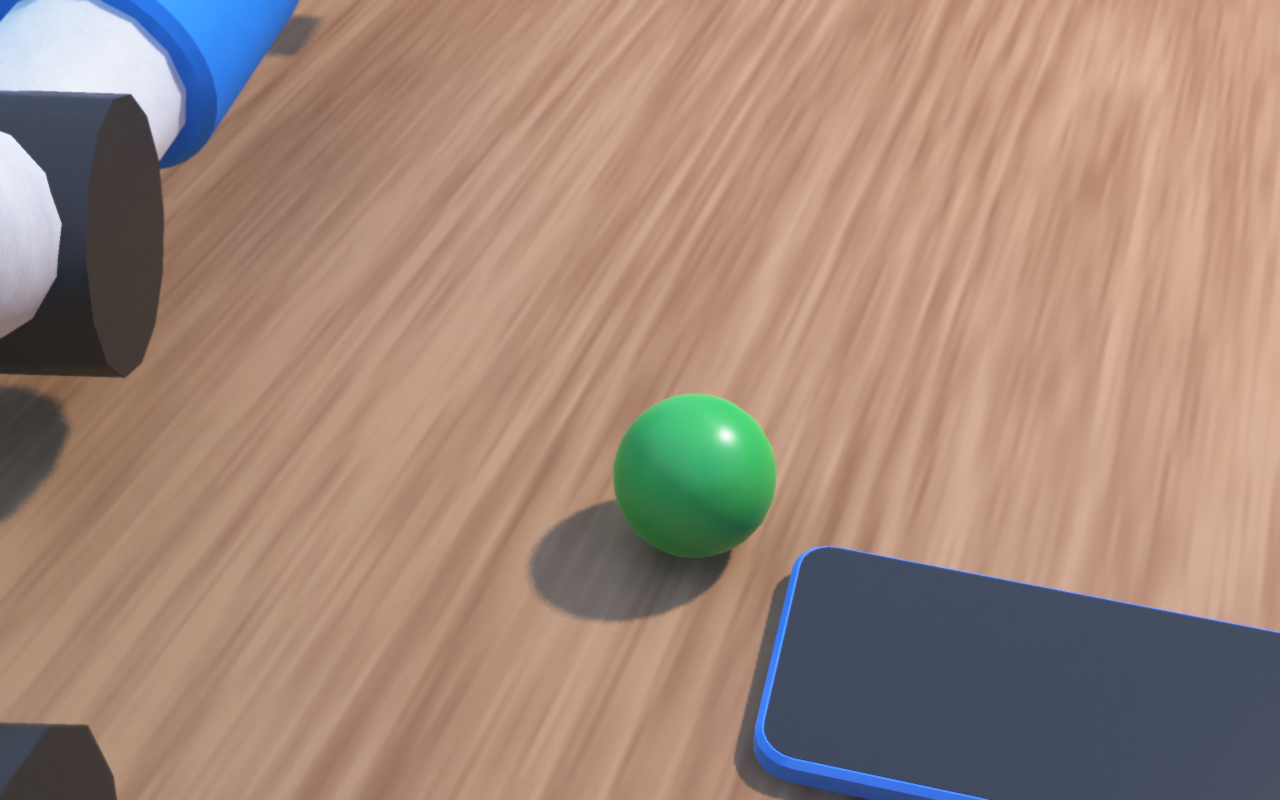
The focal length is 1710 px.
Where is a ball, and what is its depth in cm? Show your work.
Location: (694, 475)
Edges: (613, 476), (776, 476)
Size in pixels = 776 - 613 = 163 px
Physical size ≈ 4.2 cm
Depth = focal length * physical size / size in pixels = 1710 * 4.2 / 163 = 44.1 cm
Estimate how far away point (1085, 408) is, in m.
0.51
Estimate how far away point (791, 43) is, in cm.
67.3
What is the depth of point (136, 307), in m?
0.45
